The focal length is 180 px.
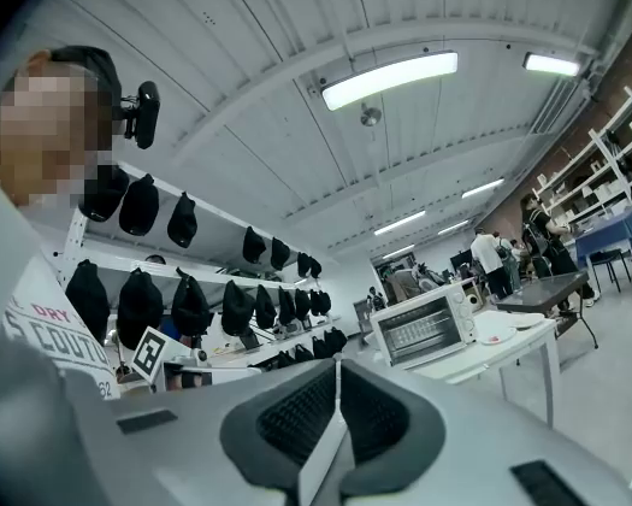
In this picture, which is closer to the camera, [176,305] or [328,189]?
[176,305]

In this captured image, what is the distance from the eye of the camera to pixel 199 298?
652 mm

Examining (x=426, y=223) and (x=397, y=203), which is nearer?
(x=397, y=203)

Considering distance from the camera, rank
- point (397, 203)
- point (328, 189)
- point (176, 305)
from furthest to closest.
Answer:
point (397, 203) → point (328, 189) → point (176, 305)

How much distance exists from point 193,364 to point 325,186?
2746 millimetres

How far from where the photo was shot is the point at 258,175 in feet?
7.037

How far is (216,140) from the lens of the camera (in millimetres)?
1551

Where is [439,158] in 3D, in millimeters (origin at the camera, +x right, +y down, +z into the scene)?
(1887, -1535, 2293)

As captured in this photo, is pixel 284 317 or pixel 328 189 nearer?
pixel 284 317

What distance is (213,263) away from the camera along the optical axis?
1.492 metres

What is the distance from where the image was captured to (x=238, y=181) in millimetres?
2126

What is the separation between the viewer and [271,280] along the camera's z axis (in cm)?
166.1

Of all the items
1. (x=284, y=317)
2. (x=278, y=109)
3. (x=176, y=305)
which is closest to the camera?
(x=176, y=305)

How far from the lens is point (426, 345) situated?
2.282 ft

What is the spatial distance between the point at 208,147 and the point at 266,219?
54.50 inches

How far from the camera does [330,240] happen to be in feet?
14.791

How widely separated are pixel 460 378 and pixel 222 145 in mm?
2377

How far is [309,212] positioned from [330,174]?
0.727 meters

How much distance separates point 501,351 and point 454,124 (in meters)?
2.982

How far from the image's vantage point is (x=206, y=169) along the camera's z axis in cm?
179.6

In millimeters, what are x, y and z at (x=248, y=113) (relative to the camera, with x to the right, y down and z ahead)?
(-640, -1259, 1425)

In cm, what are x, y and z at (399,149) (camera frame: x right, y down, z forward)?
(114.8, -150.9, 226.5)

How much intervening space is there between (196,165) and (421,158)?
3036 mm
